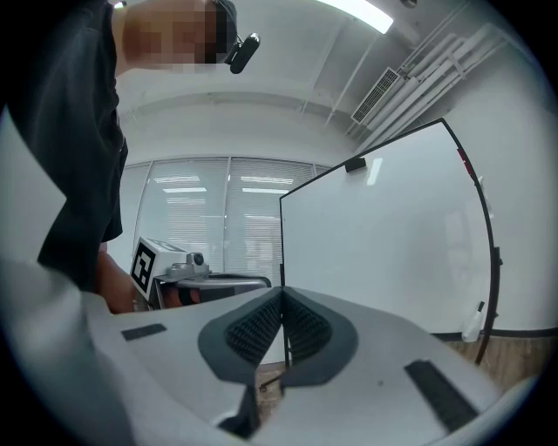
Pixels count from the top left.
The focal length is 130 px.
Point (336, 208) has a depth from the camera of 0.72 metres.
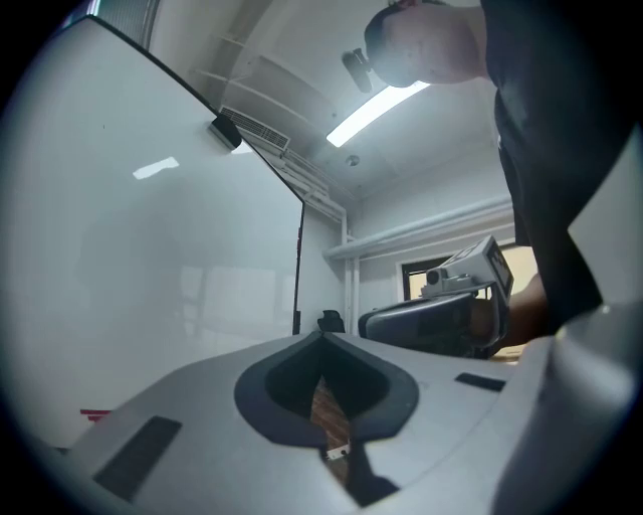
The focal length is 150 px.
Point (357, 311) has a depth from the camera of 2.38 metres.
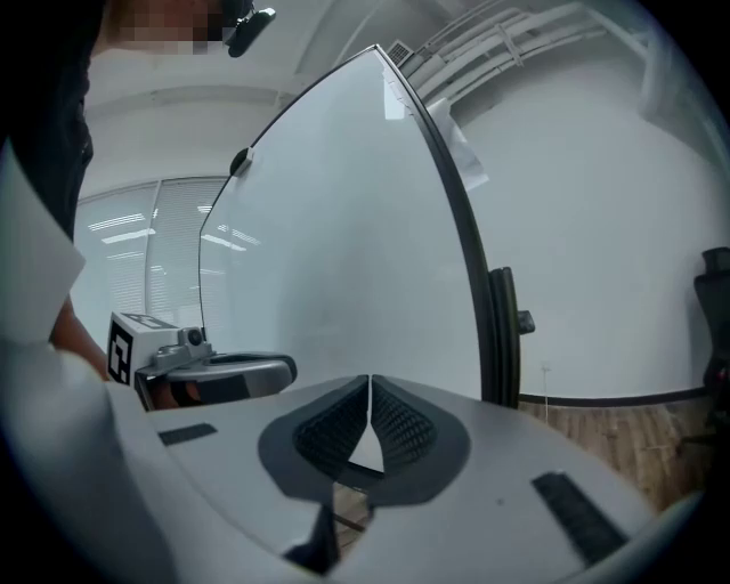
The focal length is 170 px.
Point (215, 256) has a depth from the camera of 0.59 metres.
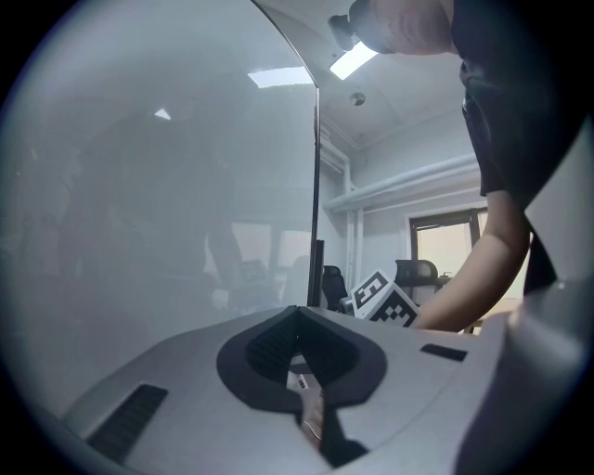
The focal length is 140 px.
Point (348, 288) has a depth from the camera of 2.06 metres.
